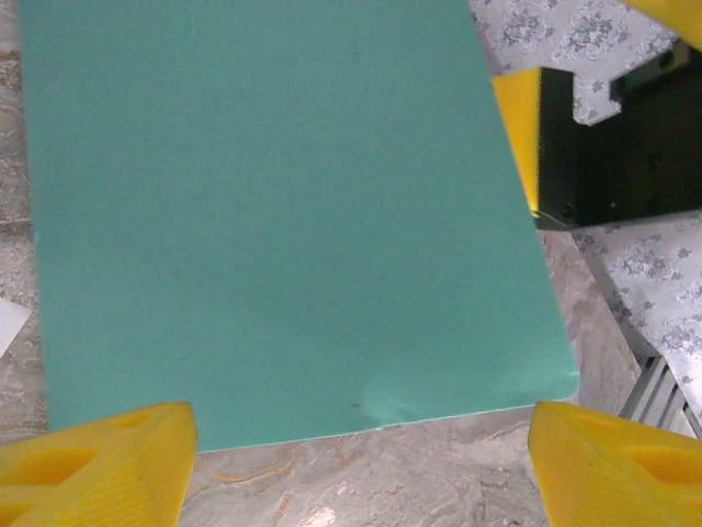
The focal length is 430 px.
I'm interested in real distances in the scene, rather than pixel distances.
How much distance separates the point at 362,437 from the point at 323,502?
5.0 cm

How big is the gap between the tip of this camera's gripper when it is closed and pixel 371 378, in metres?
0.052

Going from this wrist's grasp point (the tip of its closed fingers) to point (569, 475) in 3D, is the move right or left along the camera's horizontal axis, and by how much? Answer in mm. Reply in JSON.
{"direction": "right", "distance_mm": 37}

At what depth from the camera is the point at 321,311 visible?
0.154 meters

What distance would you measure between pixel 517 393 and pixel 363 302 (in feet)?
0.185

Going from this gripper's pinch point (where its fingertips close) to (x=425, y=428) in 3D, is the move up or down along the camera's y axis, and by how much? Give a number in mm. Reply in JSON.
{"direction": "down", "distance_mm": 95}

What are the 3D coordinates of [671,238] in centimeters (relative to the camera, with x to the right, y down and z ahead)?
(38.6, -3.1, 52.1)

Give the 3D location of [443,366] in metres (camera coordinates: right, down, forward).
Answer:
(0.028, 0.033, 0.138)

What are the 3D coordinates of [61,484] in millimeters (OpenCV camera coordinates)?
(-41, 31, 59)

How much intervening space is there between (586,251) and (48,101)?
24.41 inches

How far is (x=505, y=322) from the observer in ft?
0.438

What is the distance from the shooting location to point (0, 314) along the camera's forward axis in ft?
0.705

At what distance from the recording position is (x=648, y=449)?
2.70 inches

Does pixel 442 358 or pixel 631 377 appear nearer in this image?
pixel 442 358

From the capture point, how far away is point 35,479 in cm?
6.8

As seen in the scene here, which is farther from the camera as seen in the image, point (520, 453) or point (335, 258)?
point (520, 453)

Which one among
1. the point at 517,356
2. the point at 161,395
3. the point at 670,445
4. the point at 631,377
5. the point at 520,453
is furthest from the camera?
the point at 631,377

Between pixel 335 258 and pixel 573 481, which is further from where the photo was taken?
pixel 335 258

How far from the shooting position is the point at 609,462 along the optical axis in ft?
0.213

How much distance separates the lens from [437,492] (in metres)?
0.329

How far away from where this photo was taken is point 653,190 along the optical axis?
0.464 feet

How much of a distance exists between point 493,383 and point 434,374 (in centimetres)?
1.8

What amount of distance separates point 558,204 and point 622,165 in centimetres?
2.6

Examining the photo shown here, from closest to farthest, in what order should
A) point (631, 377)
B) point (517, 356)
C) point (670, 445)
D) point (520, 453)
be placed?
point (670, 445), point (517, 356), point (520, 453), point (631, 377)

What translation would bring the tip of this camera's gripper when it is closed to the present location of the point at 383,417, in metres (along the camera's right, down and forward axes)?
(0.008, 0.015, 0.048)

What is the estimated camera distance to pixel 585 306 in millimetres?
516

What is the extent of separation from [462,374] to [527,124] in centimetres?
10.1
